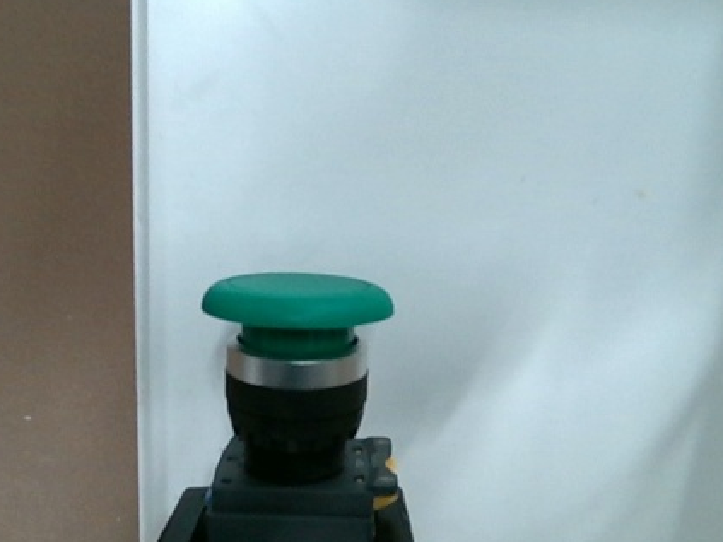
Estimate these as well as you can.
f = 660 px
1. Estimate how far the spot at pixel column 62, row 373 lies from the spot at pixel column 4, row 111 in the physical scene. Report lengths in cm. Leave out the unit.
10.5
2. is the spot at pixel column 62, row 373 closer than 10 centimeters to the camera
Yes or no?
No
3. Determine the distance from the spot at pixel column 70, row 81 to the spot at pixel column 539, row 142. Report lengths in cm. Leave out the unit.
17.1
